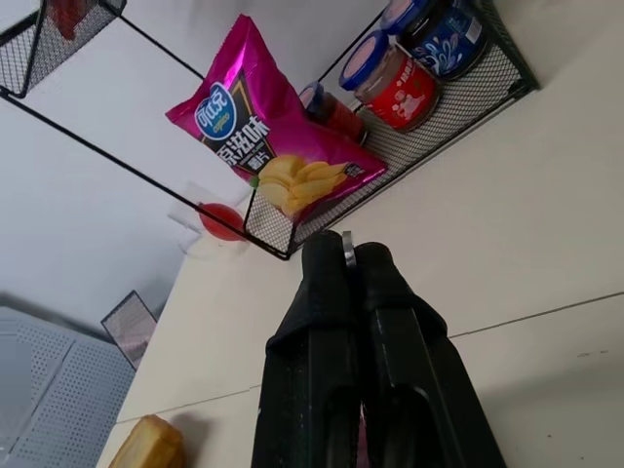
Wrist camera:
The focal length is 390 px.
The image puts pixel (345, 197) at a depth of 42cm.
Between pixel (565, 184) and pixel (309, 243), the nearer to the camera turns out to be pixel (309, 243).
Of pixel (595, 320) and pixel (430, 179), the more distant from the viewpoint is pixel (430, 179).
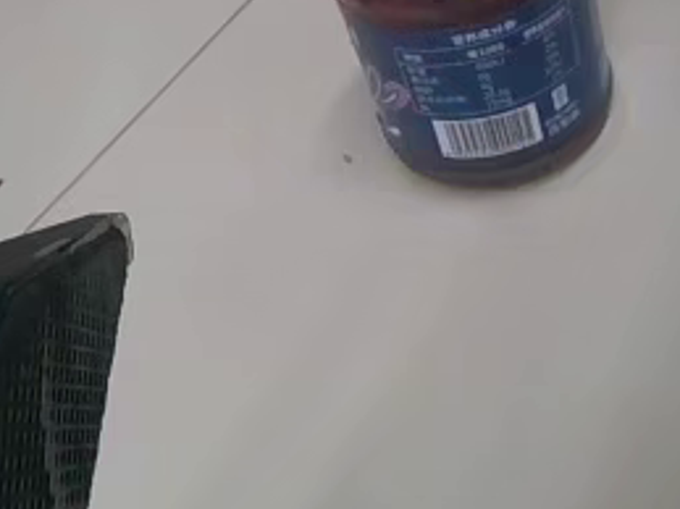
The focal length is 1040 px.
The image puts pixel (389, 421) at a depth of 22cm.
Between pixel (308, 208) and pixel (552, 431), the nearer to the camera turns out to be pixel (552, 431).
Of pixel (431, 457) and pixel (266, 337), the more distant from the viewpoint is pixel (266, 337).
